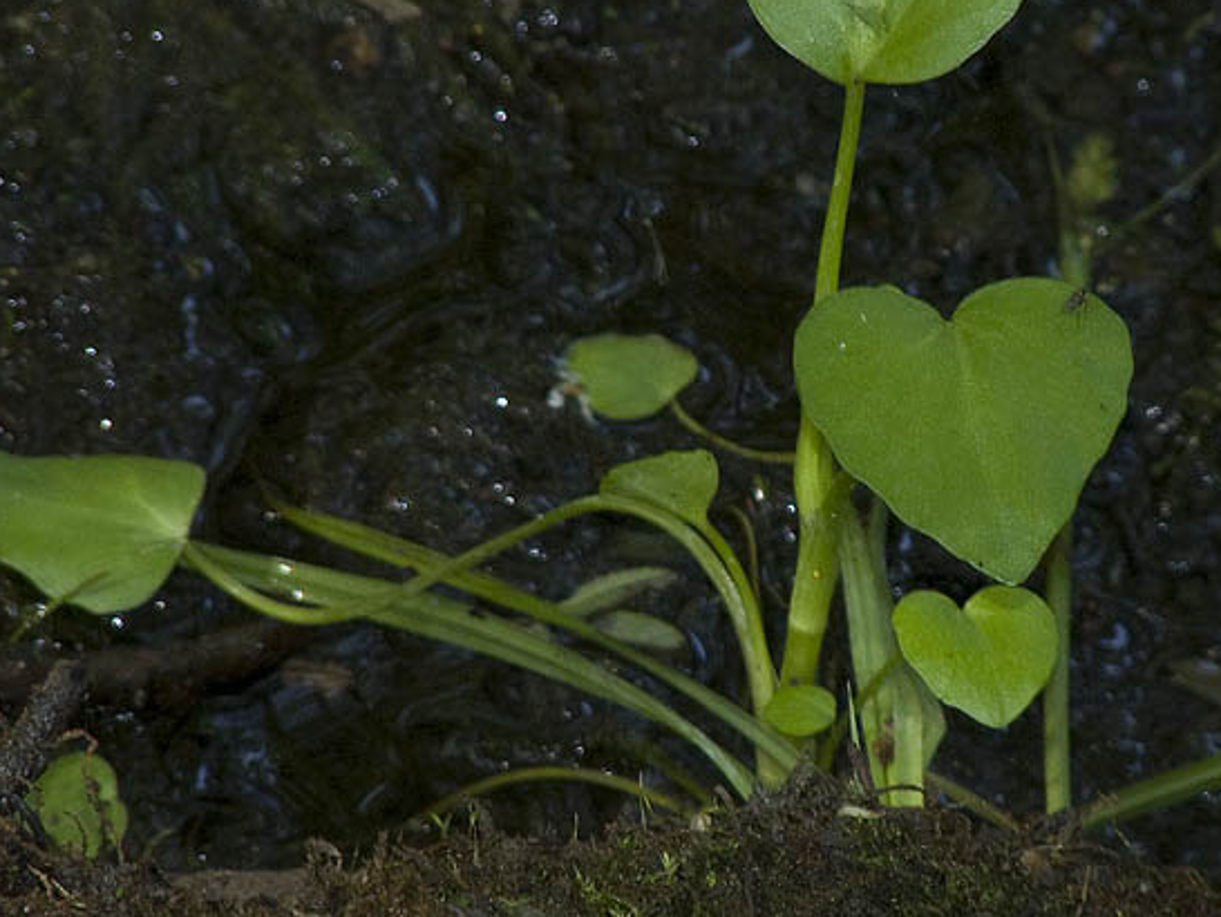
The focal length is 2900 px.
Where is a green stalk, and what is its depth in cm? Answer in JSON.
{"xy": [815, 448], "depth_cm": 55.7}
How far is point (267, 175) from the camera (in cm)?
66.0
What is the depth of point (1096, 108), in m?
0.699
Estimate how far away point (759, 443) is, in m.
0.646
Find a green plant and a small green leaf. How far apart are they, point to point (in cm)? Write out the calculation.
Green plant: pixel (866, 401), depth ≈ 50.8 cm
Small green leaf: pixel (969, 405), depth ≈ 50.9 cm
Difference across the image ≈ 1.8 cm
Depth difference = 50.9 - 50.8 = 0.1 cm
Total distance = √(difference across the image² + depth difference²) = √(1.8² + 0.1²) = 1.8 cm
